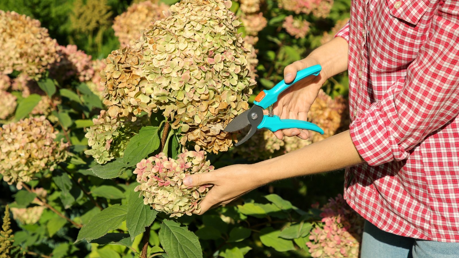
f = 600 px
Give an estimate of the overall length of the pruning shears.
(A) 89 centimetres
(B) 20 centimetres
(C) 190 centimetres
(D) 42 centimetres
B

Please report the distance between the lens and the pruning shears.
(A) 41 centimetres
(B) 159 centimetres
(C) 65 centimetres
(D) 102 centimetres
D

